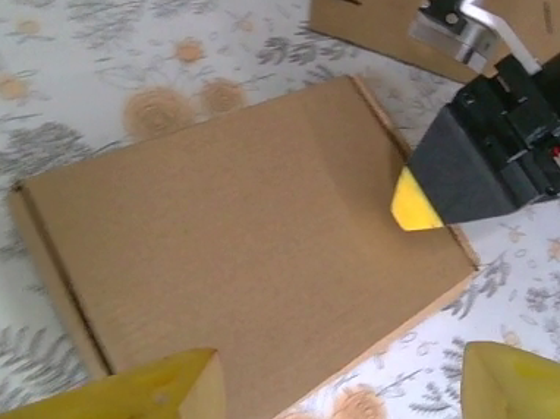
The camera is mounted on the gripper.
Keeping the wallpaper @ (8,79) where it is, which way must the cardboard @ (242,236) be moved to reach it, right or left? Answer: Left
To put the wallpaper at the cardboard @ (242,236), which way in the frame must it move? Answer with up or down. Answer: Down
